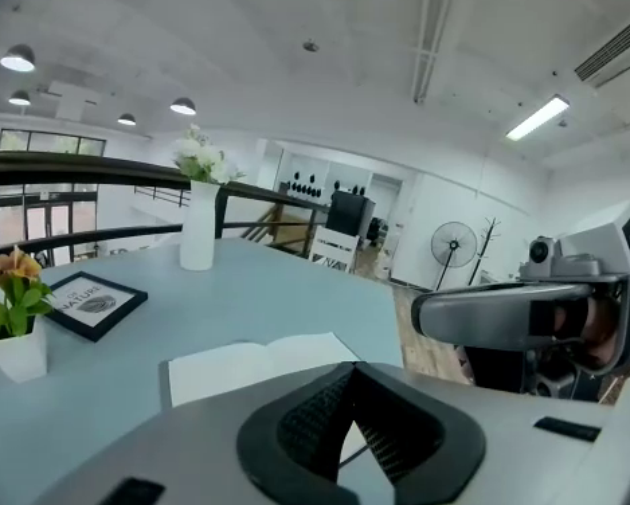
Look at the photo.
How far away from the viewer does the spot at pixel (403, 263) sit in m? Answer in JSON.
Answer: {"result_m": 3.41}
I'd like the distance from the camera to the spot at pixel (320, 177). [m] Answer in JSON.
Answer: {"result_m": 5.17}
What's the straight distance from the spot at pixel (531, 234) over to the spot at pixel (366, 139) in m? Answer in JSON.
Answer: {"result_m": 3.57}
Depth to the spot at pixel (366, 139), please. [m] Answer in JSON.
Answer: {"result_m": 3.33}
